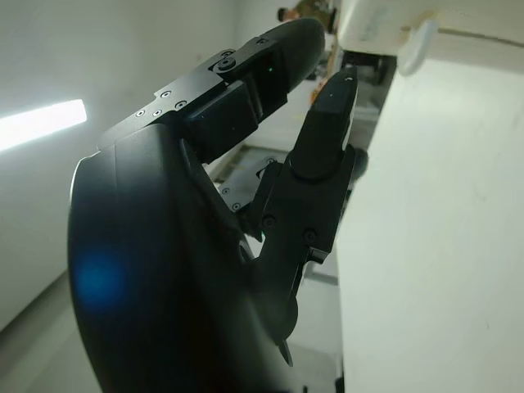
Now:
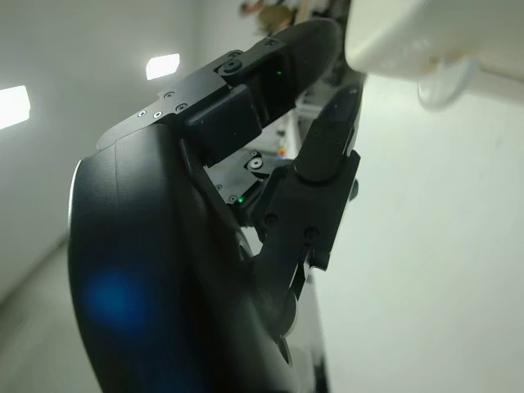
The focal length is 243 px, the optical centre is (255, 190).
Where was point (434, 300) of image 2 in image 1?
[447, 293]
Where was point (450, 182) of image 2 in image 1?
[467, 171]
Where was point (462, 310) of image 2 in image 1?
[473, 301]
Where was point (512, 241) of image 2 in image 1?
out of view
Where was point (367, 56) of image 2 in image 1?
[349, 34]
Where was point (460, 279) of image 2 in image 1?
[473, 269]
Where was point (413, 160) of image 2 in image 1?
[433, 152]
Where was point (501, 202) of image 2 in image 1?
[514, 185]
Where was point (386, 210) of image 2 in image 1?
[407, 205]
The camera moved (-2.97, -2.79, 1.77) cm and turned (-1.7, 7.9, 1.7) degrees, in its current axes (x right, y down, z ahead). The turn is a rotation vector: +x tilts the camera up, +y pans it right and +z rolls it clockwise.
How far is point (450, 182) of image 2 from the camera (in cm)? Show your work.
Same point in image 1: (467, 171)
Lens distortion: small
Corrected for the turn = (467, 171) rotated by (1.7, -7.9, -1.7) degrees = (414, 161)
Shift in x = 414 - 450 = -36 px
Pixels from centre = 414 - 255 = 159 px
Depth = (focal length * move right - pixels from centre * move ahead) / shift = (243 * (-2.97) - 159 * 1.77) / (-36) = (-721.71 - 281.43) / (-36) = -1003.14 / (-36) = 27.9 cm
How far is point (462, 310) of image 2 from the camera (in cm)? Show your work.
Same point in image 1: (473, 301)
Lens distortion: small
Corrected for the turn = (473, 301) rotated by (1.7, -7.9, -1.7) degrees = (419, 276)
Shift in x = 419 - 462 = -43 px
Pixels from centre = 419 - 255 = 164 px
Depth = (focal length * move right - pixels from centre * move ahead) / shift = (243 * (-2.97) - 164 * 1.77) / (-43) = (-721.71 - 290.28) / (-43) = -1011.99 / (-43) = 23.5 cm
